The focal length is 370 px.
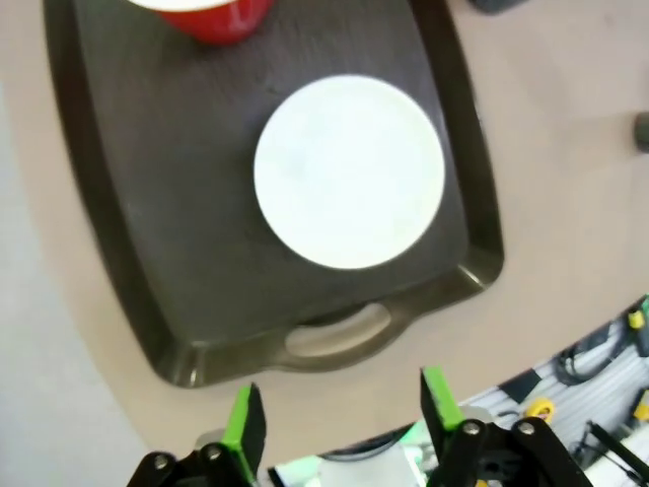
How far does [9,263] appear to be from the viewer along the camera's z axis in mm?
228

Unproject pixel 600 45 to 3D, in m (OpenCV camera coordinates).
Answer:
(0.299, -0.220, 0.269)

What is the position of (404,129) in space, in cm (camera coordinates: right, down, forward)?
(4.7, -7.0, 20.3)

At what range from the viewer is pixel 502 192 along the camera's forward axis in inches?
11.21

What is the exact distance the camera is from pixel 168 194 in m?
0.241

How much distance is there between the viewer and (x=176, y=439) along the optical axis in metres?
0.288

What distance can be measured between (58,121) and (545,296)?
45.6 centimetres

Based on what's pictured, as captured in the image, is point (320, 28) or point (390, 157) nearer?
point (390, 157)

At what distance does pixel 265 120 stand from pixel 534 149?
0.232 metres

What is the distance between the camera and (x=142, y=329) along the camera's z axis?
241 millimetres

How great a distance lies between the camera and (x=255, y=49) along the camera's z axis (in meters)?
0.227

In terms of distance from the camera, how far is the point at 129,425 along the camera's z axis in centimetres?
28.2

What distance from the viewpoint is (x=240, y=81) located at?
0.231 meters

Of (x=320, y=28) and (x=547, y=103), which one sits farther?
(x=547, y=103)

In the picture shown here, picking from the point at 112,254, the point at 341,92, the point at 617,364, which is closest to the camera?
the point at 341,92

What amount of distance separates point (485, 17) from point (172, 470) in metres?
0.354

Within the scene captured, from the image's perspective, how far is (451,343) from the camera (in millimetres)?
310

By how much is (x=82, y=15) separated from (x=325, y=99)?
20.9cm

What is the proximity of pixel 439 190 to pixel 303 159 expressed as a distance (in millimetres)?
84

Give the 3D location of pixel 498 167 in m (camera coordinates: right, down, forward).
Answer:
(0.146, -0.068, 0.279)

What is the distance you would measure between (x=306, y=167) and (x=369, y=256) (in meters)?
0.063

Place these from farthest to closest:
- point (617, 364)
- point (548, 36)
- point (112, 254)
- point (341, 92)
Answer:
1. point (617, 364)
2. point (548, 36)
3. point (112, 254)
4. point (341, 92)

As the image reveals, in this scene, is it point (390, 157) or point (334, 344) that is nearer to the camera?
point (390, 157)
